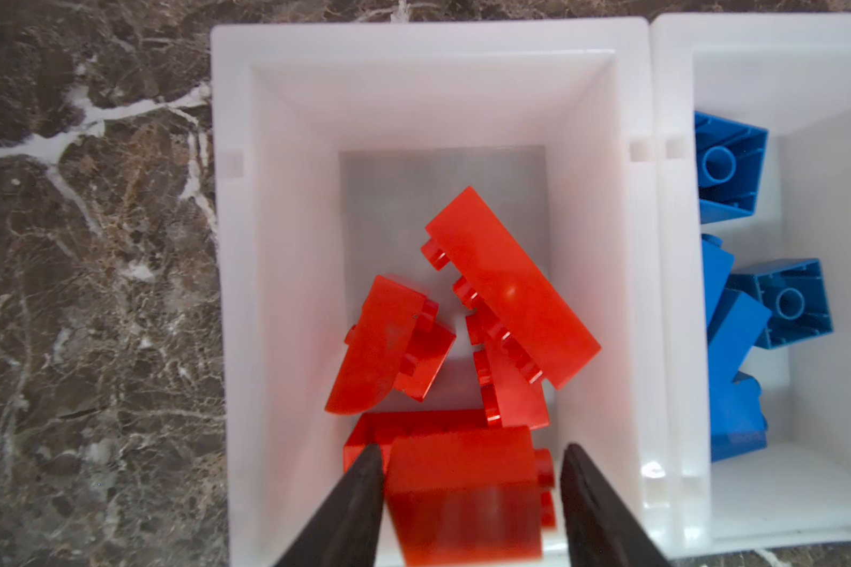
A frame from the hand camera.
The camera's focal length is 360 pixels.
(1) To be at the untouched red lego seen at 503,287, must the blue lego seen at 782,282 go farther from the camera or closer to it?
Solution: closer
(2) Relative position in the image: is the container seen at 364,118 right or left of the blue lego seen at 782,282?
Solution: left
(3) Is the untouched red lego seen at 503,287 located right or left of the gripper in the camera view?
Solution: right
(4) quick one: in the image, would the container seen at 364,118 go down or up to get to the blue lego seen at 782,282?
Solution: down
